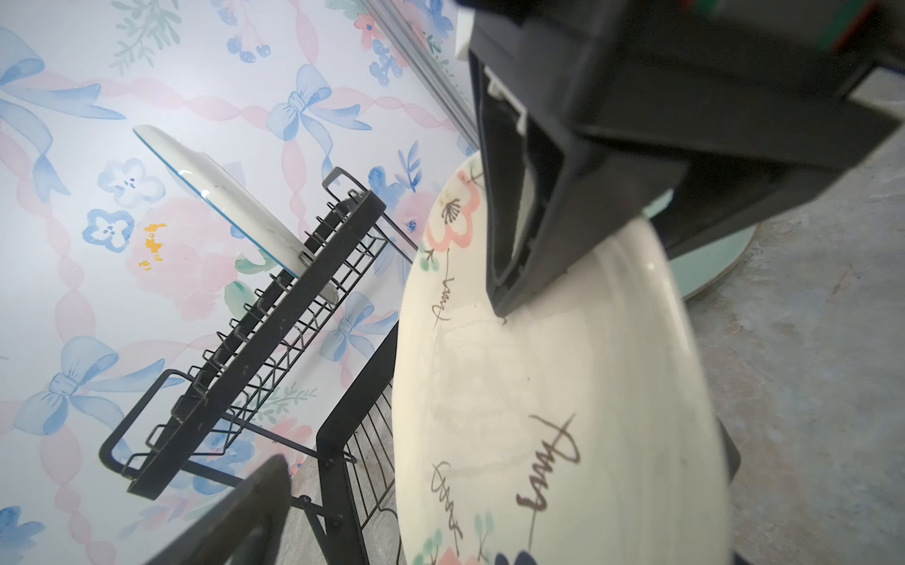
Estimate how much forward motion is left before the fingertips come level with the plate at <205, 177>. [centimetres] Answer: 16.4 centimetres.
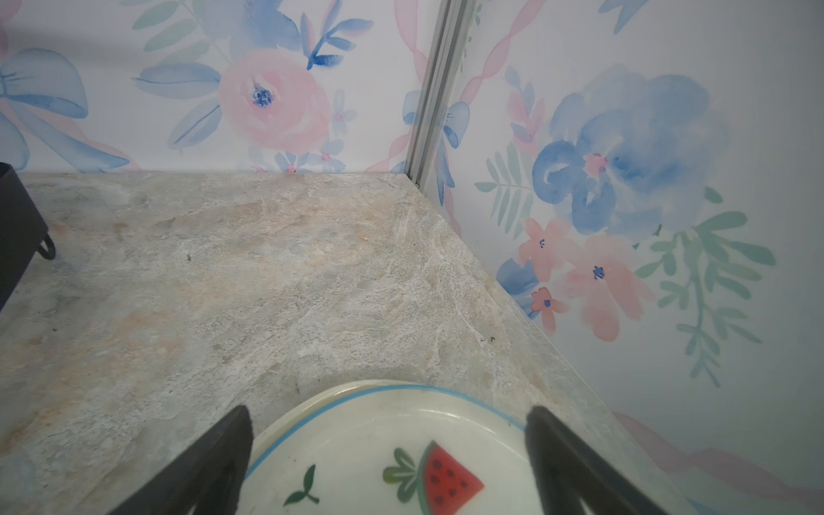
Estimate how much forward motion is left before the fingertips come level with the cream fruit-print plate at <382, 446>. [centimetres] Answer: 4.1 centimetres.
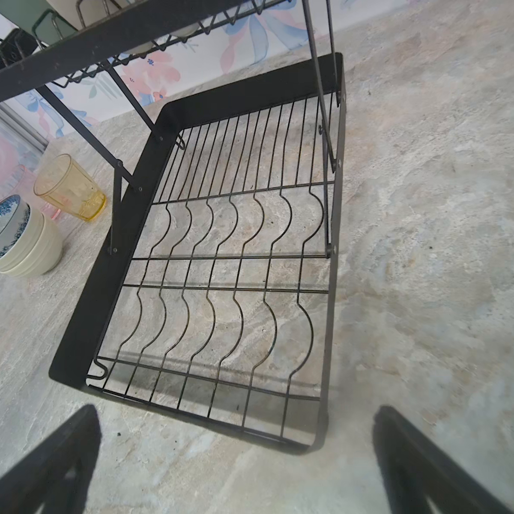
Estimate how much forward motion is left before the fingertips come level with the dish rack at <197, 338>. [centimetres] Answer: 19.8 centimetres.
